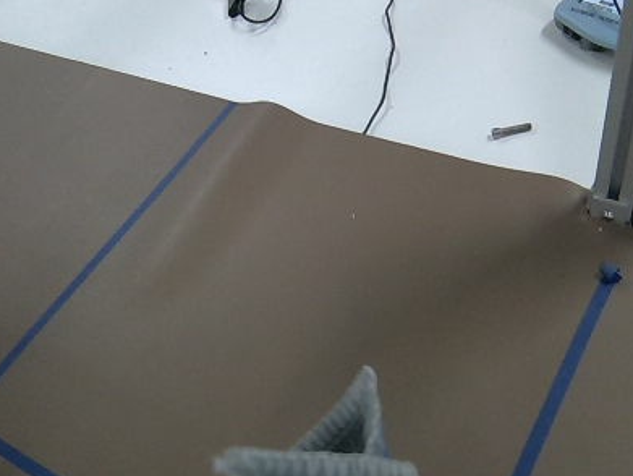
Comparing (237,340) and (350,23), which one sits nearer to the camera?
(237,340)

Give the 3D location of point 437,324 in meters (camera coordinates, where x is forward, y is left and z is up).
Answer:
(0.557, -0.090, -0.064)

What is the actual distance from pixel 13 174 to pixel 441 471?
53.3cm

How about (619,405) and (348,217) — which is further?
(348,217)

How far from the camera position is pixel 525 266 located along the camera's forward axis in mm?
577

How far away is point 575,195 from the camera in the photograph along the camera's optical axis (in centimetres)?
61.2

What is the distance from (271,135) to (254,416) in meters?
0.30

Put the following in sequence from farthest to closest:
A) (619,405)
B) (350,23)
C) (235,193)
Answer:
(350,23)
(235,193)
(619,405)

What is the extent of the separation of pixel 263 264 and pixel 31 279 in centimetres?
21.5

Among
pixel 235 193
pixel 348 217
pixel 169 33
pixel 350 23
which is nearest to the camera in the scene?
pixel 348 217

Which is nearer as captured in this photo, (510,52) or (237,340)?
(237,340)

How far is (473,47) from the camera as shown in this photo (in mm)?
928

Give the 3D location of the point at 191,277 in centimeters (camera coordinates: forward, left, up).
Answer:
(63.0, 10.6, -3.4)

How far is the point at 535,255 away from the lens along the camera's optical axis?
582 mm

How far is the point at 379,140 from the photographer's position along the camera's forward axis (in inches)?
27.49

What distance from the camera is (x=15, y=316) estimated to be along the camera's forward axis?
0.64 m

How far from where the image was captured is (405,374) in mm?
534

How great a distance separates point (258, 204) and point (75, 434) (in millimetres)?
251

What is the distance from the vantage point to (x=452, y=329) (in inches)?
21.72

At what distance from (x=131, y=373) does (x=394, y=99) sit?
1.560 ft

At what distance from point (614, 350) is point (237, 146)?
1.276 feet

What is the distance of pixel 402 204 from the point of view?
2.102 ft

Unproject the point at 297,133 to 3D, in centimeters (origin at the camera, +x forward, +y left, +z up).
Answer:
(72.6, 1.9, 10.0)
